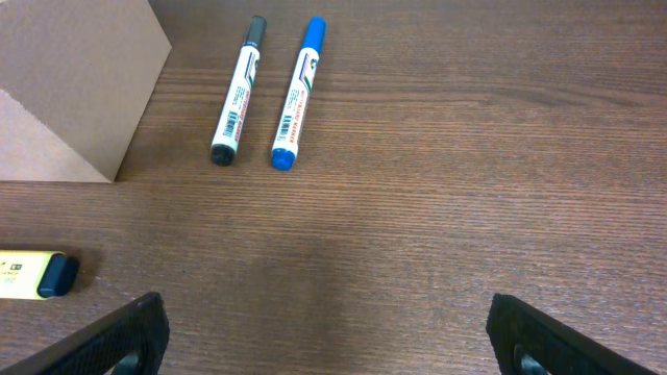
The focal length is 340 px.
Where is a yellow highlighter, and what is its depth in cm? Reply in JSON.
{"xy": [38, 272], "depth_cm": 17.8}
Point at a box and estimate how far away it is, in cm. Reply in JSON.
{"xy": [84, 47], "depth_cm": 19.1}
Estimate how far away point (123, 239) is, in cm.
20.1
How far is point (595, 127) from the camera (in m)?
0.22
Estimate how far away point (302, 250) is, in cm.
19.1
